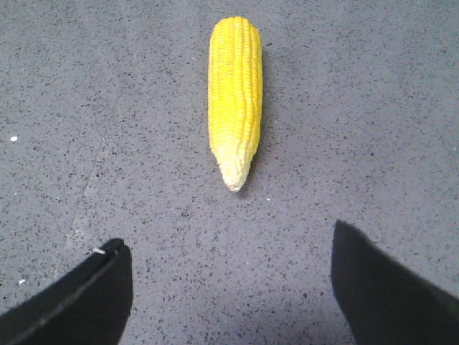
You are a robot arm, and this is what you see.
Q1. What is the distance that the fingertips are from the corn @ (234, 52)?
A1. 23.8 cm

